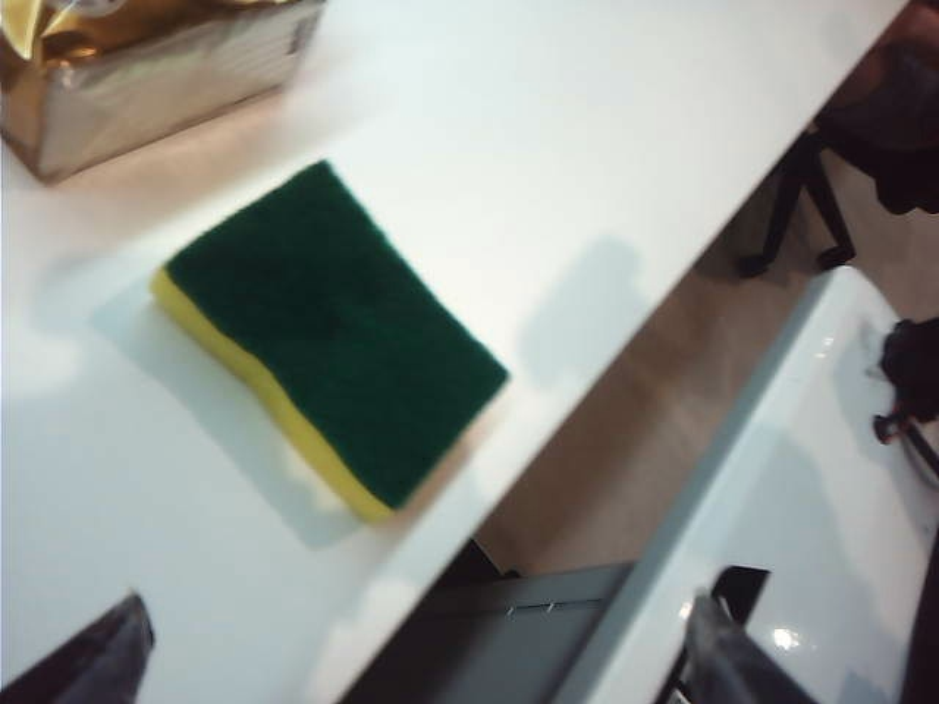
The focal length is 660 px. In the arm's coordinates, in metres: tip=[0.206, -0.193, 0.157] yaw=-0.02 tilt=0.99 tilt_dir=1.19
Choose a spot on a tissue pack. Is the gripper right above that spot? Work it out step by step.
Tissue pack: at (163, 75)
Spot straight below the gripper: (239, 621)
Offset right in the image ≈ -0.054 m
Offset up in the image ≈ 0.148 m
Image right, in the arm's axes = (cos(yaw), sin(yaw)) = (cos(-0.02), sin(-0.02)) = (1.000, -0.020)
Image up, in the arm's axes = (-sin(yaw), cos(yaw)) = (0.020, 1.000)
Move = offset right * image right + offset up * image up = -0.054 * (1.000, -0.020) + 0.148 * (0.020, 1.000) = (-0.051, 0.149) m
Goal = tip + move = (0.206, -0.193) + (-0.051, 0.149) = (0.155, -0.044) m
Distance to move = sqrt((-0.051)^2 + 0.149^2) = 0.157 m
Lined up (within 0.02 m)? 0.157 >= 0.02, so no
